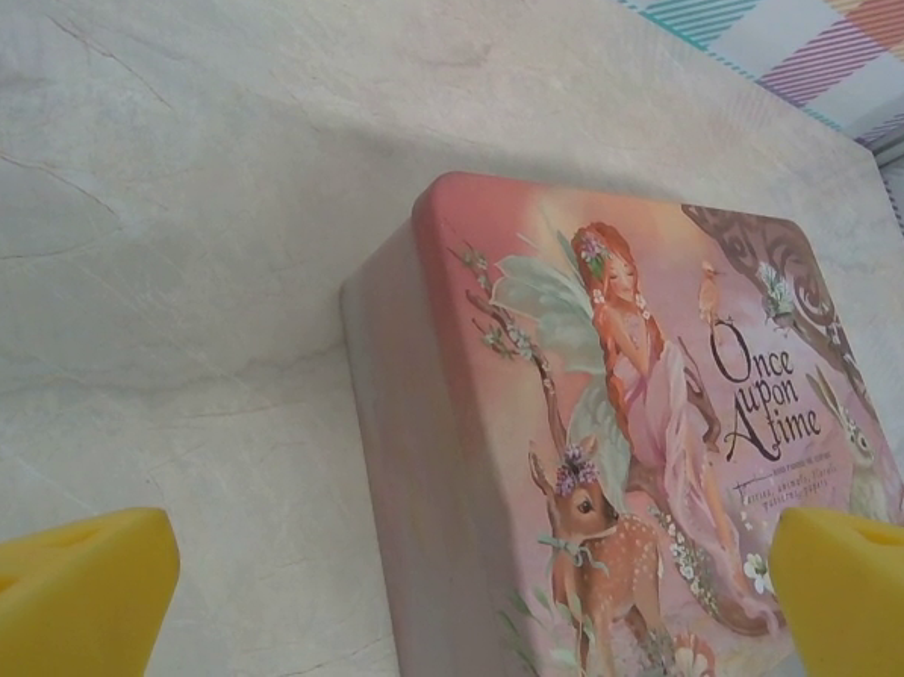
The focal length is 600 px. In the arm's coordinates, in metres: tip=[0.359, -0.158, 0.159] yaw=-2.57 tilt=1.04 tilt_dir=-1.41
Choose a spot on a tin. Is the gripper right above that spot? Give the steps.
Tin: at (659, 299)
Spot straight below the gripper: (238, 579)
Offset right in the picture ≈ 0.120 m
Offset up in the picture ≈ 0.099 m
Picture right, in the arm's axes = (cos(yaw), sin(yaw)) = (cos(-2.57), sin(-2.57)) = (-0.841, -0.541)
Picture up, in the arm's axes = (-sin(yaw), cos(yaw)) = (0.541, -0.841)
Move = offset right · picture right + offset up · picture up = 0.120 · (-0.841, -0.541) + 0.099 · (0.541, -0.841) = (-0.047, -0.148) m
Target = tip + move = (0.359, -0.158) + (-0.047, -0.148) = (0.312, -0.306) m
Distance to move = √((-0.047)² + (-0.148)²) = 0.155 m
Lined up (within 0.02 m)? 0.155 ≥ 0.02, so no
